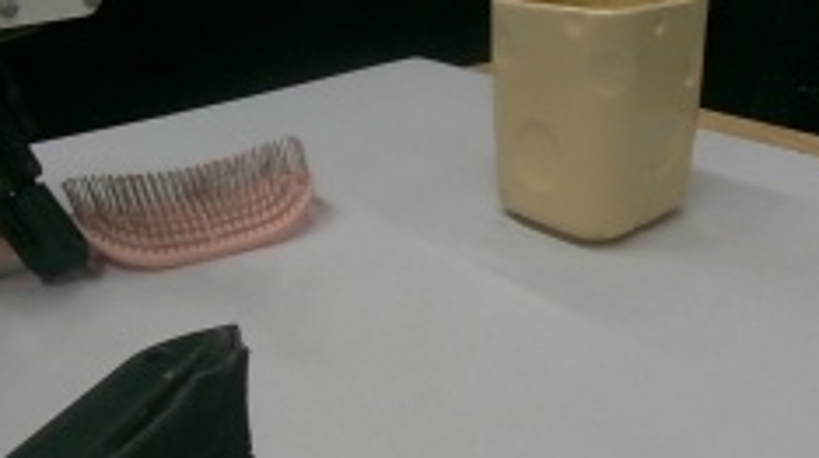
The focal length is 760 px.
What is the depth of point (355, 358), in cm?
29.9
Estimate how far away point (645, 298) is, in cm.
32.8
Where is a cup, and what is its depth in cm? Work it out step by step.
Position in the image: (600, 99)
Edges: (495, 111), (698, 111)
Size in pixels = 698 - 495 = 203 px
True size ~ 9.6 cm
Distance from the camera = focal length * true size / size in pixels = 760 * 9.6 / 203 = 35.9 cm
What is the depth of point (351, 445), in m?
0.25
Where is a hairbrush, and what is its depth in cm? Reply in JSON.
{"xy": [187, 204], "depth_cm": 40.4}
